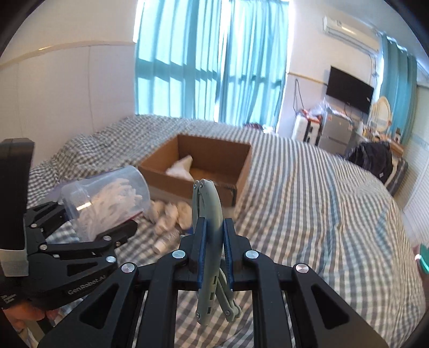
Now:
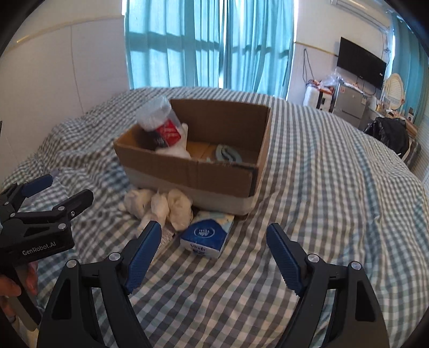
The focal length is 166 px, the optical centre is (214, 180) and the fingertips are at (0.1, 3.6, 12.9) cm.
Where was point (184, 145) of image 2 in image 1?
[188, 171]
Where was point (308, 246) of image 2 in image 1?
[273, 243]
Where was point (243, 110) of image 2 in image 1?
[231, 146]
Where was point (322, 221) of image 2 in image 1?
[286, 227]
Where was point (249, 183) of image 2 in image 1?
[231, 199]
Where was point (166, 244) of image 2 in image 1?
[175, 238]
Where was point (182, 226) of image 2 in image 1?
[186, 226]
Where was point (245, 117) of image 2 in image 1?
[232, 151]
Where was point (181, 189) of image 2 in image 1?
[185, 201]
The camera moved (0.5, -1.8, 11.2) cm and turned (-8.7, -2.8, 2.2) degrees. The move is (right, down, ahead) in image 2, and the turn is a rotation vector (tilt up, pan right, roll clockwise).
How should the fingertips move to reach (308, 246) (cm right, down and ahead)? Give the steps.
Match in image 1: (273, 243)
Lens distortion: too large to triangulate
Estimated depth: about 18.0 cm
Right of the camera: about 12.4 cm
Down from the camera: about 8.8 cm
From the fingertips = (right, down, depth) - fingertips = (12.4, 8.8, 18.0) - (0.1, 3.6, 12.9) = (12.3, 5.2, 5.1) cm
Between the fingers? no
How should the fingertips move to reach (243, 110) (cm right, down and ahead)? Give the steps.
Match in image 1: (231, 146)
Lens distortion: small
Corrected for the turn = (231, 146) rotated by (8.7, 2.8, -2.2) degrees = (238, 118)
Shift in y = 118 - 110 = 8 px, too small to triangulate
Estimated depth: about 29.9 cm
Right of the camera: about 5.7 cm
Down from the camera: about -13.6 cm
From the fingertips = (right, down, depth) - fingertips = (5.7, -13.6, 29.9) - (0.1, 3.6, 12.9) = (5.6, -17.2, 17.0) cm
Between the fingers? no
